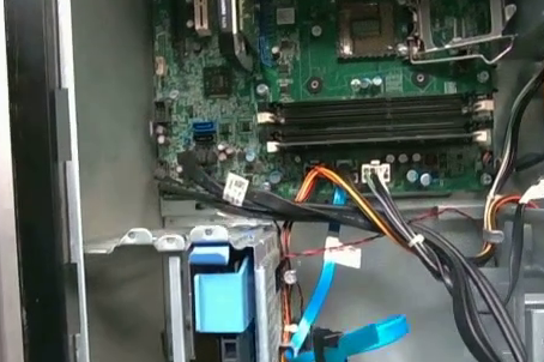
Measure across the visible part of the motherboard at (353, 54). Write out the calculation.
Actual span ≈ 24.2 cm
Endpoints: (156, 54), (499, 54)
Span in the image = 499 − 156 = 343 px
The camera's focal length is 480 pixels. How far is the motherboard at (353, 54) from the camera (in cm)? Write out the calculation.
Depth = focal length × actual span ÷ span in the image = 480 × 24.2 ÷ 343 = 33.9 cm
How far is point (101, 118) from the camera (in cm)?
27.9
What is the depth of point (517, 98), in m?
0.32
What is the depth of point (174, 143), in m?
0.35
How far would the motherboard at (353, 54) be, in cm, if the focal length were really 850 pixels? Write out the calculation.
Depth = focal length × actual span ÷ span in the image = 850 × 24.2 ÷ 343 = 60.0 cm
